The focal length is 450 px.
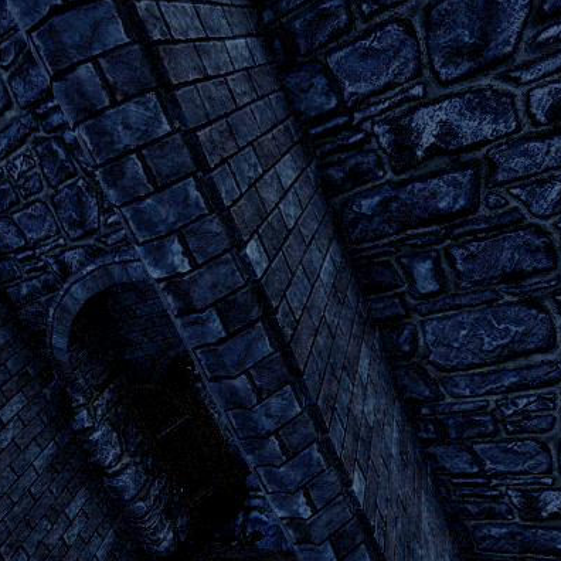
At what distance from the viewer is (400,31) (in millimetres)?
2865

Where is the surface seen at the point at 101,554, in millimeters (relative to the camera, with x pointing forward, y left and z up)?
(5758, 2277, -3411)

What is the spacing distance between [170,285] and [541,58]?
2.56 metres

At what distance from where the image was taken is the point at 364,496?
2788mm

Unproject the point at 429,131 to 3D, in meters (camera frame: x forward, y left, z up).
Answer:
(3.12, -0.99, 1.02)

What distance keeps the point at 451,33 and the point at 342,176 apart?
1127mm

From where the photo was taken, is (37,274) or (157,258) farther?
(37,274)

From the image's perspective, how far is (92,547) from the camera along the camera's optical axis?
18.6ft

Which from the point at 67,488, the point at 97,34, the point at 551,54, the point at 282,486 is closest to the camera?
the point at 97,34

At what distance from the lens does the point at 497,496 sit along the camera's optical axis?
4509mm

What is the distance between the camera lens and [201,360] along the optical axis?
2.18 m

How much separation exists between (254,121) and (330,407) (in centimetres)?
166

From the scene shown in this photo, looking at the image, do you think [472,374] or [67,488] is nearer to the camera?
[472,374]

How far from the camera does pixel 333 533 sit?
2.62 meters

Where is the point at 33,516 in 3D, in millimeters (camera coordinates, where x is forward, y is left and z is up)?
(5027, 2788, -2622)

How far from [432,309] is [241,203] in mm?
2200

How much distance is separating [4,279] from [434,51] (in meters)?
4.92

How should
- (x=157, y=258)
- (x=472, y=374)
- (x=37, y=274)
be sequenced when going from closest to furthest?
(x=157, y=258), (x=472, y=374), (x=37, y=274)

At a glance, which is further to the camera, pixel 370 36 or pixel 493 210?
pixel 493 210

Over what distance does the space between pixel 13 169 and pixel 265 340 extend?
3.56 metres

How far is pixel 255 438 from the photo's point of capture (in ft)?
7.67

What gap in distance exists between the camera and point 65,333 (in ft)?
16.5

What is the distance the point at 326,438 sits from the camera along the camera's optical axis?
252 cm
